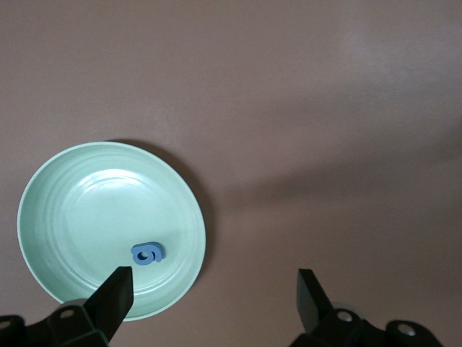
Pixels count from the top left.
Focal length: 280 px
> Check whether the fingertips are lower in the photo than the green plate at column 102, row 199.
Yes.
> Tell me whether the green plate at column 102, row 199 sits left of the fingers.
yes
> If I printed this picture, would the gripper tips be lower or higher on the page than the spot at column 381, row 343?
In the picture, the gripper tips appear higher than the spot at column 381, row 343.
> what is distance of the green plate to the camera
Close to 12.1 inches.
